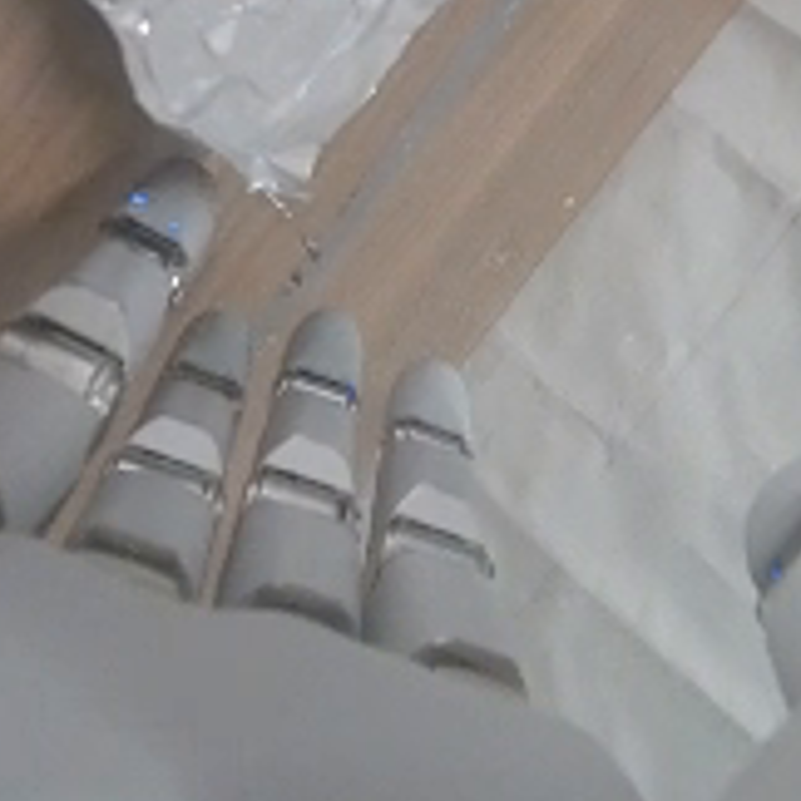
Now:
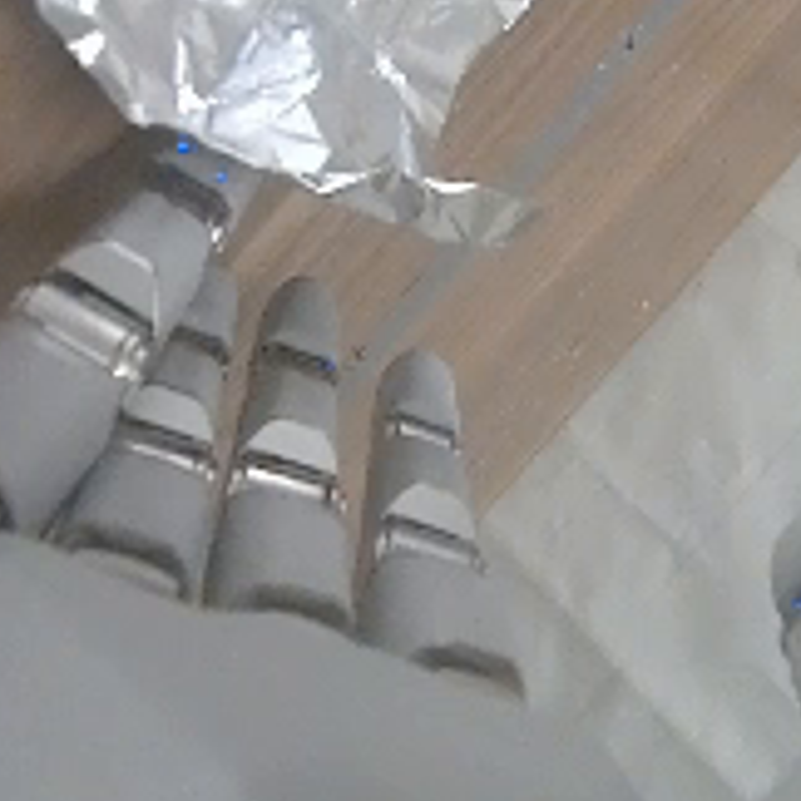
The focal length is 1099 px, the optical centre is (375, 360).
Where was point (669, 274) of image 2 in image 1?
[591, 168]
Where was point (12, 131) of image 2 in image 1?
out of view
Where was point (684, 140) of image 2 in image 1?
[607, 31]
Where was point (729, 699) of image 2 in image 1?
[665, 583]
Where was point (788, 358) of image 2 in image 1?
[709, 245]
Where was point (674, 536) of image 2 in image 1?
[606, 429]
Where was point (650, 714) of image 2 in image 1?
[590, 604]
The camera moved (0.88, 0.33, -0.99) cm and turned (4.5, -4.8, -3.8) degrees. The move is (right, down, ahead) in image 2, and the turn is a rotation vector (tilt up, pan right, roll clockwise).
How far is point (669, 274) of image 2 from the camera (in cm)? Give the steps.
Same point in image 1: (591, 168)
Lens distortion: small, but non-square pixels can throw off triangulation
Depth ~ 48.6 cm
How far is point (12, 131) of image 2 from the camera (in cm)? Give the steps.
Same point in image 1: out of view, so can't triangulate
Depth ~ 16.2 cm
